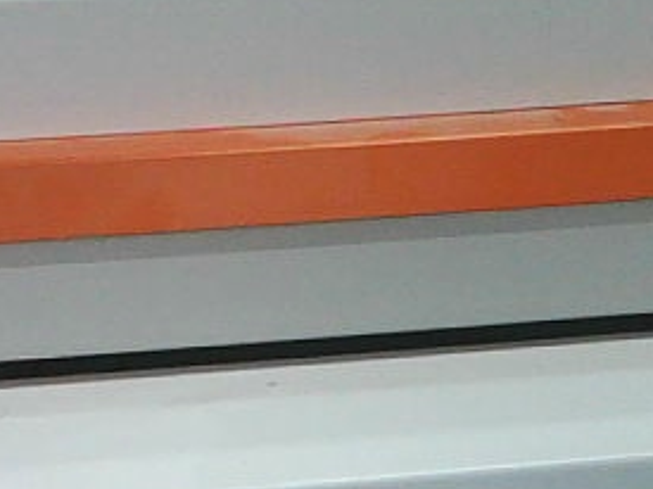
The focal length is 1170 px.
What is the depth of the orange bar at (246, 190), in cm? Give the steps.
True size: about 2.6 cm
Opposite edges: (243, 129), (249, 226)
Size in the image = sqrt((249 - 243)^2 + (226 - 129)^2) = 97 px
Distance = focal length * true size / size in the image = 1170 * 2.6 / 97 = 31.4 cm
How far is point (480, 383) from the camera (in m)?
0.328
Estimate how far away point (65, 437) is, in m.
0.308
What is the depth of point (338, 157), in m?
0.301
